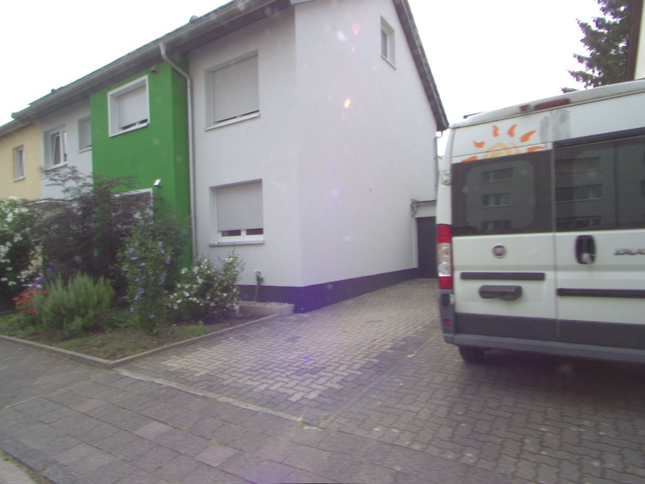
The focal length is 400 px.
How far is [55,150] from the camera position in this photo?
14019 millimetres

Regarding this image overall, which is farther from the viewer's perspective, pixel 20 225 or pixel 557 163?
pixel 20 225

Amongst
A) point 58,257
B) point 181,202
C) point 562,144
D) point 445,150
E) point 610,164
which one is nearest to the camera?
point 610,164

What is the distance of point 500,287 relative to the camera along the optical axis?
3587mm

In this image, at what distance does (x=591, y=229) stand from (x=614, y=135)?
70 cm

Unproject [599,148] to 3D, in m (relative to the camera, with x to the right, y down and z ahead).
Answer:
(2.19, -0.71, 3.19)

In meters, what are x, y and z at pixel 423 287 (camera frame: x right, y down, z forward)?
(2.86, 1.26, 11.28)

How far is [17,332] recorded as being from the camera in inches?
269

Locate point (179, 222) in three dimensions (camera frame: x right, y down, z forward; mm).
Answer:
(-2925, -372, 8026)

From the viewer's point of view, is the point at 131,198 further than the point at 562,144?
Yes

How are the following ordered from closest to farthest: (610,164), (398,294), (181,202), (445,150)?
(610,164) → (445,150) → (181,202) → (398,294)

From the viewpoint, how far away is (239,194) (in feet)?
29.9

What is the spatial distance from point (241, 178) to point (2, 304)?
5863 millimetres

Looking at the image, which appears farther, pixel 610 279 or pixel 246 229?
pixel 246 229

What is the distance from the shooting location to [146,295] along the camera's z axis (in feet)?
20.1

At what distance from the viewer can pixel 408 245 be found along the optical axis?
1304 cm

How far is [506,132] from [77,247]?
7.89 m

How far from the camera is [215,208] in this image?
9478 mm

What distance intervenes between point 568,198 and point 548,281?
2.20 ft

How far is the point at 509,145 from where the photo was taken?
357cm

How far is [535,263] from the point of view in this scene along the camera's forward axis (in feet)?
11.2

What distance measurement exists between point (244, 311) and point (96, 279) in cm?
314

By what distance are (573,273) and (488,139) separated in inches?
52.4
